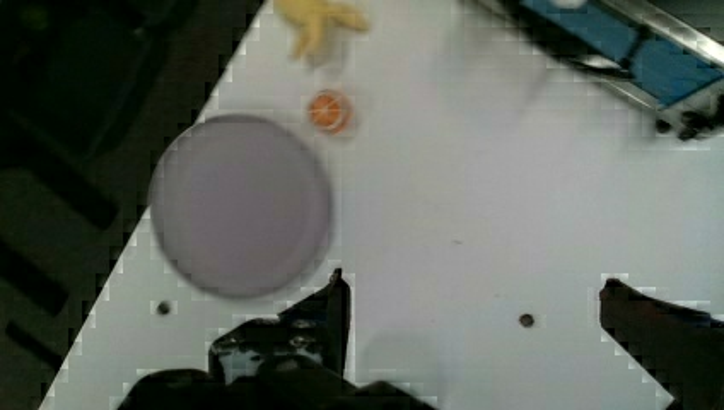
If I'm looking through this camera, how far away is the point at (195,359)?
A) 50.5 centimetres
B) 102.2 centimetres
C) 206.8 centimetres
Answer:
A)
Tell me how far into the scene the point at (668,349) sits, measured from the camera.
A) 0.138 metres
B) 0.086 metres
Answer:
A)
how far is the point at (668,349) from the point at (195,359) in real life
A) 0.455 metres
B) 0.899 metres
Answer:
A)
